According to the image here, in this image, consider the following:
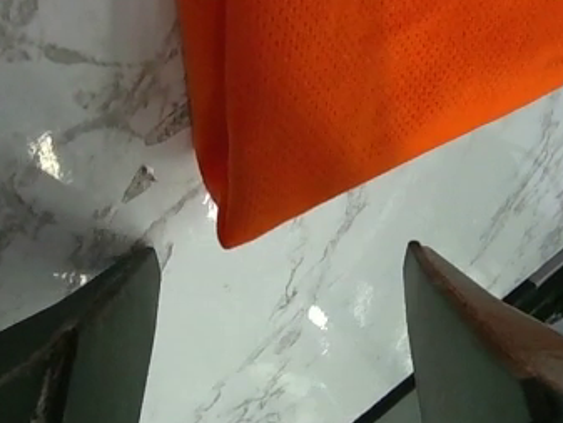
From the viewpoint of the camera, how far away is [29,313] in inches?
5.39

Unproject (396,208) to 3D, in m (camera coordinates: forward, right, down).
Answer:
(0.231, 0.041, -0.001)

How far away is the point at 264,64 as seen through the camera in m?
0.105

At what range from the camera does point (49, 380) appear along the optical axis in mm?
83

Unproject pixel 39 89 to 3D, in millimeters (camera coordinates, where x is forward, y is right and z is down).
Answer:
(103, -38, -19)

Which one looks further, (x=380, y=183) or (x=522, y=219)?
(x=522, y=219)

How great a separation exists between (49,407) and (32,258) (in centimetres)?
5.1

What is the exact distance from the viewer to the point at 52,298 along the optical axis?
0.139m

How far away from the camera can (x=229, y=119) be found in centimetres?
11.3

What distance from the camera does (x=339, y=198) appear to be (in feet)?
0.646

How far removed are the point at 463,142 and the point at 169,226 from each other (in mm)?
127

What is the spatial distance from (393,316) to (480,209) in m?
0.065

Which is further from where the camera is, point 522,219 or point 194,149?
point 522,219

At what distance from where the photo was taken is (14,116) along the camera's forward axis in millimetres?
103

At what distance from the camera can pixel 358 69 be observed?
0.383 ft

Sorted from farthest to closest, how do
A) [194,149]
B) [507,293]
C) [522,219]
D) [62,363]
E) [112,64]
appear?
[507,293], [522,219], [194,149], [112,64], [62,363]

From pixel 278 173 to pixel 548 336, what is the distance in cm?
5.4

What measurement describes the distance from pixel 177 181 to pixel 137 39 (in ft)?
0.128

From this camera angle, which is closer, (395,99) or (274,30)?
(274,30)

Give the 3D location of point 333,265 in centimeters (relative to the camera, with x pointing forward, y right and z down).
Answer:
(22.7, 1.8, 1.8)

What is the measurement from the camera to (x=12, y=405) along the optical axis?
7.1 centimetres

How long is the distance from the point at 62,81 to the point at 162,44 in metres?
0.019

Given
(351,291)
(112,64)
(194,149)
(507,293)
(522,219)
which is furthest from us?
(507,293)
